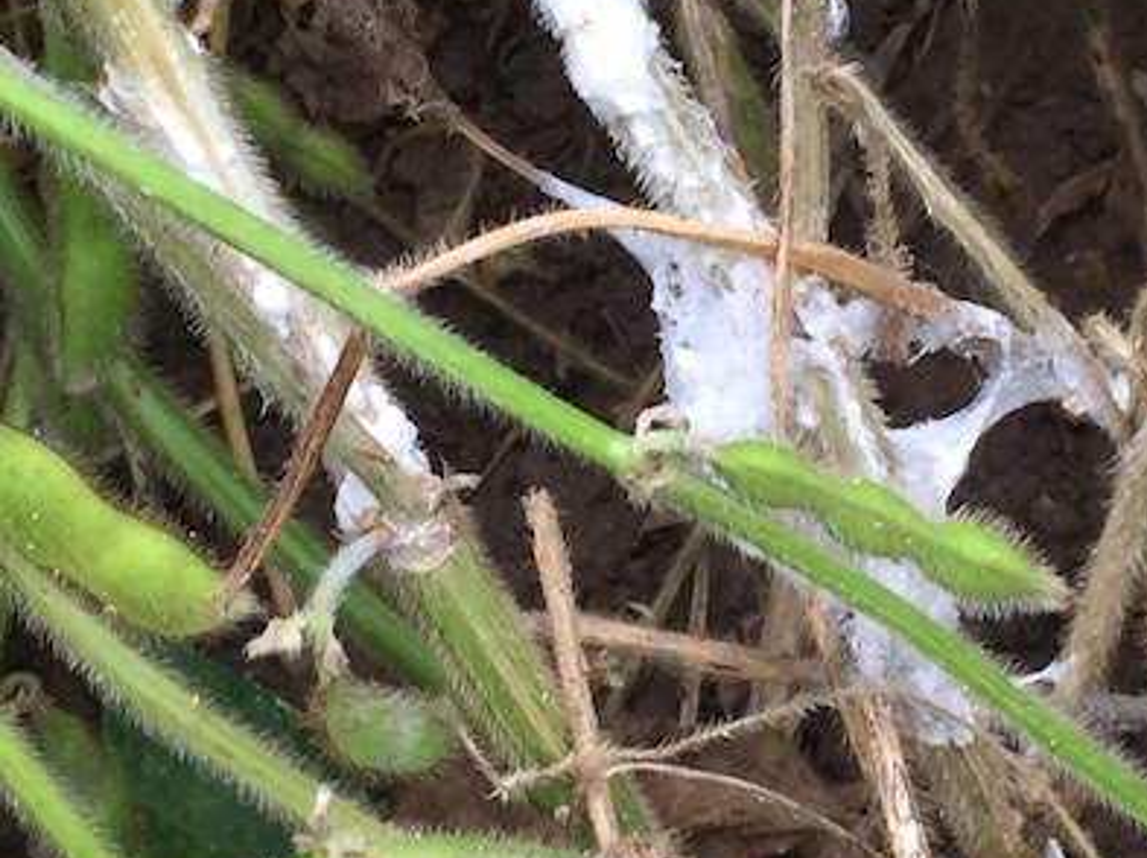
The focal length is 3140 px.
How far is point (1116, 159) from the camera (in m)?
0.49
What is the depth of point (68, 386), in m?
0.44
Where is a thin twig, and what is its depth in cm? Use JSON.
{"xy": [570, 663], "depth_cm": 39.2}
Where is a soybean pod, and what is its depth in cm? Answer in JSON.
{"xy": [891, 526], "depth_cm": 34.6}
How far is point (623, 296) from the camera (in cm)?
49.0
